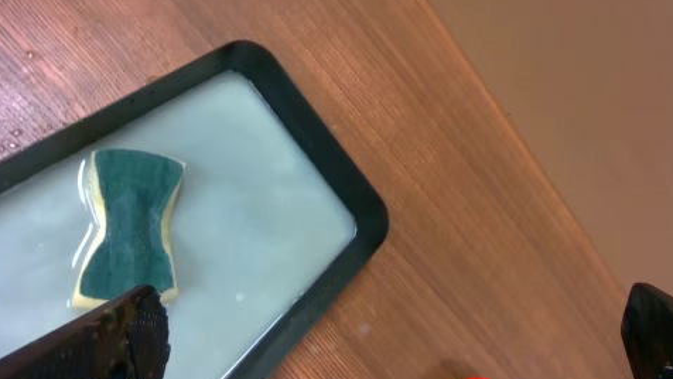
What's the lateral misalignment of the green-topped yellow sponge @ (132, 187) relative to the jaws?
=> Best guess: 6.1 in left.
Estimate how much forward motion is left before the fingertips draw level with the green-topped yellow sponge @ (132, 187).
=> 6.4 in or so.
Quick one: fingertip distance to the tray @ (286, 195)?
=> 10.9 in, roughly.
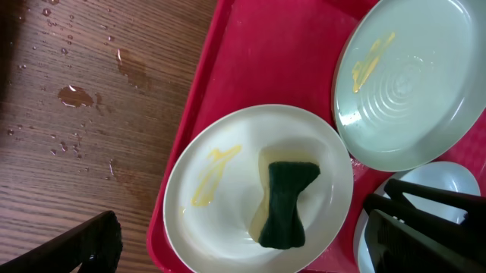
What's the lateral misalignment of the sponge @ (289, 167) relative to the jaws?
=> Best guess: 1.7 in right.
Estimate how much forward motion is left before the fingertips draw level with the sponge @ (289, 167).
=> 4.6 in or so.
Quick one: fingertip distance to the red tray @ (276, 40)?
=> 6.9 in, roughly.
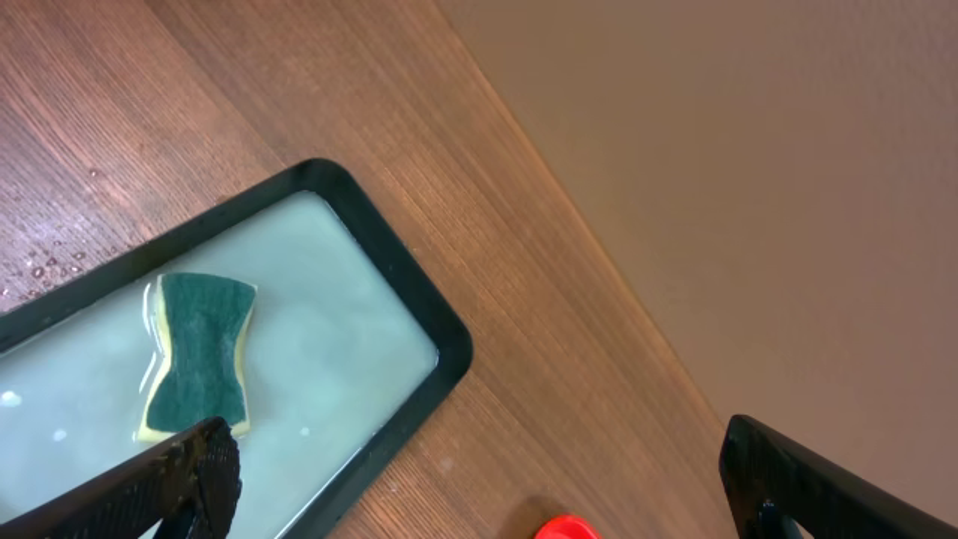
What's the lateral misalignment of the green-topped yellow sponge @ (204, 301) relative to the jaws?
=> Best guess: 6.1 in left.
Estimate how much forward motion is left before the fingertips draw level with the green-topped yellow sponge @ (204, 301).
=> 6.6 in or so.
